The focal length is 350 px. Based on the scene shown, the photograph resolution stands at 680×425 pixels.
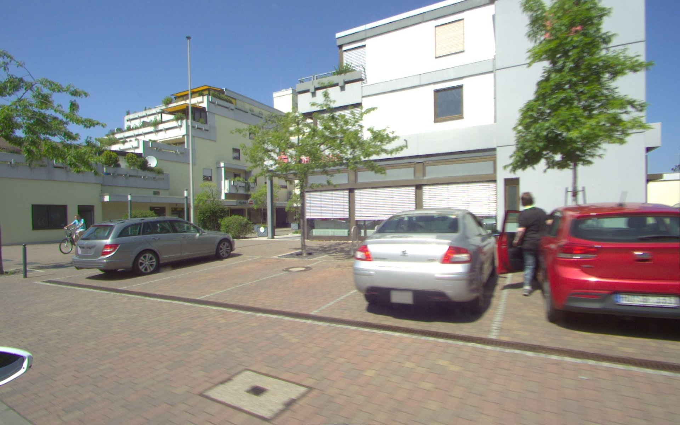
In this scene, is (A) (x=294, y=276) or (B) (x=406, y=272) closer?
(B) (x=406, y=272)

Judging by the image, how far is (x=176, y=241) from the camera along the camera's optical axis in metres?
9.92

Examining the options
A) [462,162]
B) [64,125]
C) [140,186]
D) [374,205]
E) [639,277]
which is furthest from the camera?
[140,186]

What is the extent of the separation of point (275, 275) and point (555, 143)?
7264mm

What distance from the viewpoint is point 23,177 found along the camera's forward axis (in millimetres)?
21295

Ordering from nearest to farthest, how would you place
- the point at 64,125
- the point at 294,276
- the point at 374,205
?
the point at 294,276
the point at 64,125
the point at 374,205

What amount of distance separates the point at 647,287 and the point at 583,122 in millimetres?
5271

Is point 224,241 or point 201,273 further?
point 224,241

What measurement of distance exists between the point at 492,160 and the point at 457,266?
10206 mm

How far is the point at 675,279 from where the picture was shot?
3588mm

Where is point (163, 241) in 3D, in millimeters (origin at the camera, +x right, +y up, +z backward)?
(-4873, -598, -9555)

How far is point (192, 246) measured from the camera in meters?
10.4

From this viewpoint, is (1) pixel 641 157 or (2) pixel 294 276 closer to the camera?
(2) pixel 294 276

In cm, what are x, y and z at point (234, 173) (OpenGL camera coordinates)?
(-1207, 504, -3975)

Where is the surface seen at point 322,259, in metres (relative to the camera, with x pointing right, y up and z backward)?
(-0.57, -1.20, -10.66)

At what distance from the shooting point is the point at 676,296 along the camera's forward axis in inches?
140

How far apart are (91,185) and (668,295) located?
98.1 feet

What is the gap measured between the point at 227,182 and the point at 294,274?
102ft

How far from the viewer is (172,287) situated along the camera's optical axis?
752 centimetres

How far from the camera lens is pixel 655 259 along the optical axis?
3.65m

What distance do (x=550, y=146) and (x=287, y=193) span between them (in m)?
41.9

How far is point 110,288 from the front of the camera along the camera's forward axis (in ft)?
25.1

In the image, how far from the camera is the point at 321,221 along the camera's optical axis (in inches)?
677
